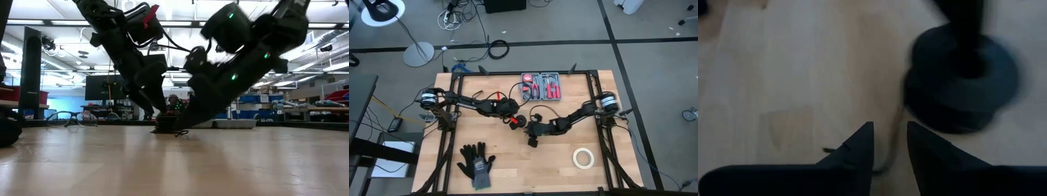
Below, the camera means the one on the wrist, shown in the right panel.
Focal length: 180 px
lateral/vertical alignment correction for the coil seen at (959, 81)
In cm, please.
3.7 cm right and 3.0 cm up in the gripper's own frame.

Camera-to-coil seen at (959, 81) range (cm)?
Somewhere near 9.9 cm.

